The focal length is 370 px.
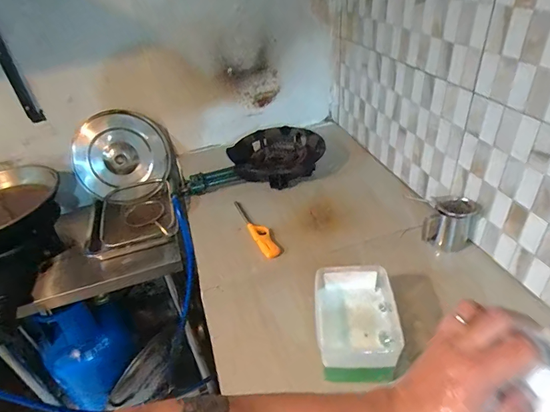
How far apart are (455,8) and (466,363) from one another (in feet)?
2.070

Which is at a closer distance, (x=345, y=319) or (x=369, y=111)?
(x=345, y=319)

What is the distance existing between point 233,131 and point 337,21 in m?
0.478

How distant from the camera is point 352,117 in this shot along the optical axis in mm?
1145

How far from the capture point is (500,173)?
2.219 ft

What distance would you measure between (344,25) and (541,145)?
2.159 ft

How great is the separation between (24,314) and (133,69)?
0.724 metres

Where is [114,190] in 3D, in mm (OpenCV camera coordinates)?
(-532, -52, 1236)

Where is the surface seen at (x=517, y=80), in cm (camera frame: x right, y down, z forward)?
(38.6, -20.0, 59.4)

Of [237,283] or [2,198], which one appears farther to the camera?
[2,198]

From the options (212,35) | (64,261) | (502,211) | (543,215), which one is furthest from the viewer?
(212,35)

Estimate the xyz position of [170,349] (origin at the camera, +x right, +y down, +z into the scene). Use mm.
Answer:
(-322, 442, 1151)

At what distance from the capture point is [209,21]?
41.83 inches

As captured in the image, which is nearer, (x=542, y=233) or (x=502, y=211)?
(x=542, y=233)

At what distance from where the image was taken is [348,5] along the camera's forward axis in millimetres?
1007

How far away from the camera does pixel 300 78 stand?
4.116 feet

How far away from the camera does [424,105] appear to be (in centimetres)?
83.0

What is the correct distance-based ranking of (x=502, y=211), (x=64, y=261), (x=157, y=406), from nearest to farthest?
1. (x=157, y=406)
2. (x=502, y=211)
3. (x=64, y=261)

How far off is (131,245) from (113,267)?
3.04 inches

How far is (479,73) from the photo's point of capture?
662mm

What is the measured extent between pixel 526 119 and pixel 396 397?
1.686 ft

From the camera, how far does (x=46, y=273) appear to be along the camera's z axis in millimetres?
958

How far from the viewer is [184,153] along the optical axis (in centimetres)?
123.7
